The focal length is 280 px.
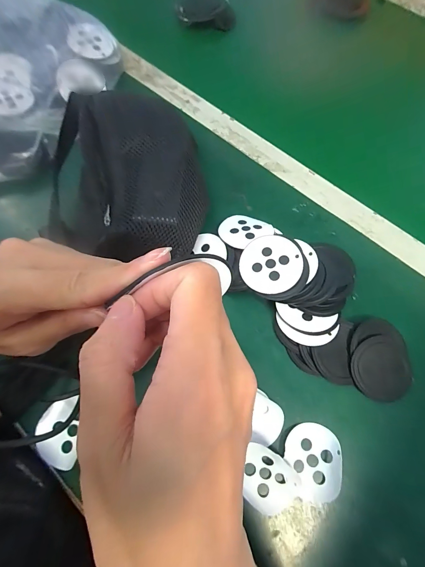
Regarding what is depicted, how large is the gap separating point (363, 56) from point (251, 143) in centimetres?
38.1

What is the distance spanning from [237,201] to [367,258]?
16.6 cm

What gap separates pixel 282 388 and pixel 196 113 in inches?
14.80

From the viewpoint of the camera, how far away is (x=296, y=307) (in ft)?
0.933

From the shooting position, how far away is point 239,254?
0.298 metres

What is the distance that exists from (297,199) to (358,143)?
468 mm

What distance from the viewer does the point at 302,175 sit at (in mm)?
361

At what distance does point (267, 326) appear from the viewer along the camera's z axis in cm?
29.3

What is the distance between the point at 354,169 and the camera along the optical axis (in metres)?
0.727

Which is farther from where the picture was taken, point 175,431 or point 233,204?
point 233,204

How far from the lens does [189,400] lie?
0.082 meters

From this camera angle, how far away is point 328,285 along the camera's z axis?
279 mm

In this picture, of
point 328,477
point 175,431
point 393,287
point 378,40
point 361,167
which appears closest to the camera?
point 175,431

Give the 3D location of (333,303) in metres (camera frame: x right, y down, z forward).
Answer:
(0.122, 0.020, 0.281)

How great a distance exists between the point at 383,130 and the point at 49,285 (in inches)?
30.15

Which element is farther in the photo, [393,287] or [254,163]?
[254,163]

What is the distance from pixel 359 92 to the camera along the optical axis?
588 millimetres

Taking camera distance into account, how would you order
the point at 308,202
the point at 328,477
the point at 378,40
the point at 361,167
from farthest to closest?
the point at 361,167 → the point at 378,40 → the point at 308,202 → the point at 328,477

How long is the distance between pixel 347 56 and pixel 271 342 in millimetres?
606

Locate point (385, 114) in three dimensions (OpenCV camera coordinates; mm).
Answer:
(372, -364, 603)

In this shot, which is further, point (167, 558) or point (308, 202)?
point (308, 202)

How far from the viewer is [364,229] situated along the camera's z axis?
1.097 ft

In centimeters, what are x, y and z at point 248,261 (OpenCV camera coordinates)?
(3.7, -2.3, 29.0)
